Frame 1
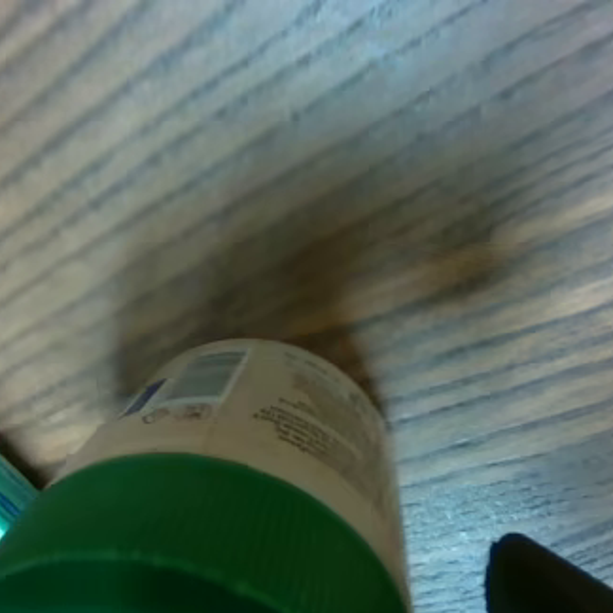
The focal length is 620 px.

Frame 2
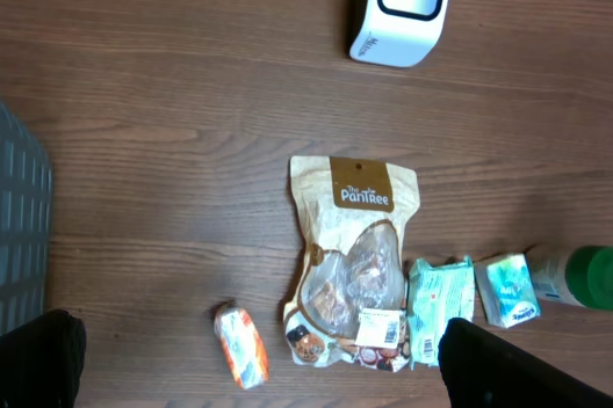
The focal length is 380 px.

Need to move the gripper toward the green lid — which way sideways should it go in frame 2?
right
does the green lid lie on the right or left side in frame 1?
left
